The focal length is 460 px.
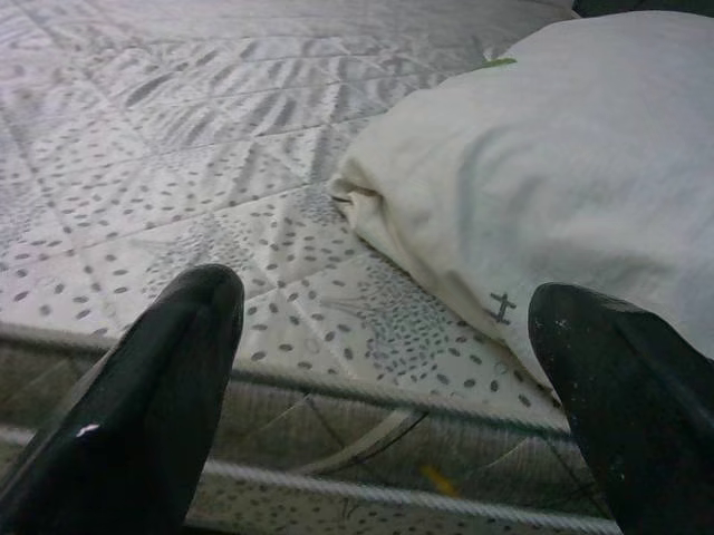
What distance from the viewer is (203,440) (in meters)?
0.08

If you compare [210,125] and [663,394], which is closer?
[663,394]

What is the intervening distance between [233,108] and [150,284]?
0.955 ft

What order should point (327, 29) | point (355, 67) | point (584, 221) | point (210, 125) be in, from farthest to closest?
point (327, 29) > point (355, 67) > point (210, 125) > point (584, 221)

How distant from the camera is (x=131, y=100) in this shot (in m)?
0.50

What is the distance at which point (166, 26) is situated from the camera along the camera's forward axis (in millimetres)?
698

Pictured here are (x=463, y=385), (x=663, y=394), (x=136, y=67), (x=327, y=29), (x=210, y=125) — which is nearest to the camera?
(x=663, y=394)

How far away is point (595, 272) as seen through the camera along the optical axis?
9.75 inches

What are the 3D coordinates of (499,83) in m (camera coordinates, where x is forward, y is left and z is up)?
(0.325, -0.098, 0.133)

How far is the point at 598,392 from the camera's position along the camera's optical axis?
7.6 cm

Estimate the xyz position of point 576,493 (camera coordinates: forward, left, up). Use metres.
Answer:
(0.285, -0.135, -0.142)

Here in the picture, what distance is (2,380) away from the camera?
10.65 inches

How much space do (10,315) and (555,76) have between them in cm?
38.6

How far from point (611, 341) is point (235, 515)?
34.6 centimetres

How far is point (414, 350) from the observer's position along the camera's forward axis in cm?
30.3

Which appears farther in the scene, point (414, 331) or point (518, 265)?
point (414, 331)

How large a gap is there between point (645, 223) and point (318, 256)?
8.59 inches

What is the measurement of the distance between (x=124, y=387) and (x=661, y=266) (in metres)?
0.25

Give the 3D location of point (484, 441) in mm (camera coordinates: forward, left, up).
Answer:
(276, -74, -106)

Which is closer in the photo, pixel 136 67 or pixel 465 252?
pixel 465 252

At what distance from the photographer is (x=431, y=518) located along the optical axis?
302 mm

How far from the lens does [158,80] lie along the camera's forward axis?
0.55 metres

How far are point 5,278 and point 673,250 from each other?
1.304 feet
